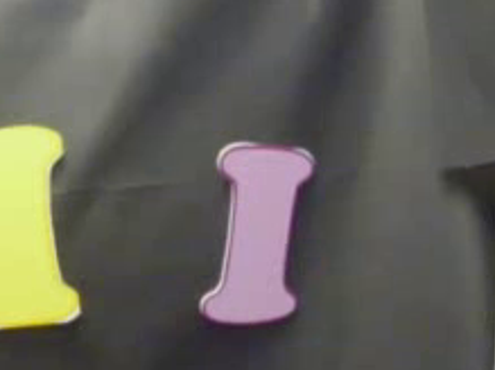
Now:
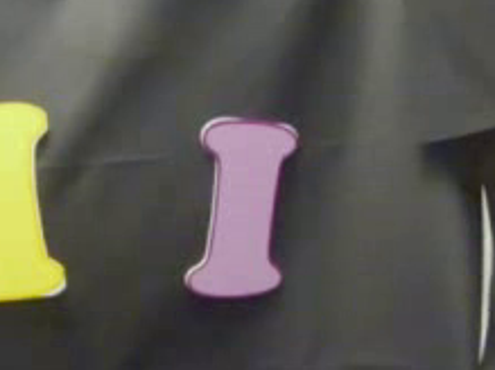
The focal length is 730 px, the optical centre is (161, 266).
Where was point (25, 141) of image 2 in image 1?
[40, 164]
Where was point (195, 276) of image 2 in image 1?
[210, 303]
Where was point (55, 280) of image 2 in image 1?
[68, 307]
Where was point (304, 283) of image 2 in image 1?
[319, 310]
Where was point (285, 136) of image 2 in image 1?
[303, 162]
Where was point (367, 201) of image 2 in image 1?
[385, 229]
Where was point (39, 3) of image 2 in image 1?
[54, 23]
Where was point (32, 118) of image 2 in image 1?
[47, 141]
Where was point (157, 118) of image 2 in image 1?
[173, 142]
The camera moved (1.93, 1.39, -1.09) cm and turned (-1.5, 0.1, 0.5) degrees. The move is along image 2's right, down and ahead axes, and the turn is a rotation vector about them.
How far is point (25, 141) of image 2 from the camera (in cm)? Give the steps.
In image 1: (40, 164)
Lens distortion: too large to triangulate
Depth by eye ≈ 98.3 cm
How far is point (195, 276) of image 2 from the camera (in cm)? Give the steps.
In image 1: (210, 303)
Lens distortion: too large to triangulate
Depth by eye ≈ 101.6 cm
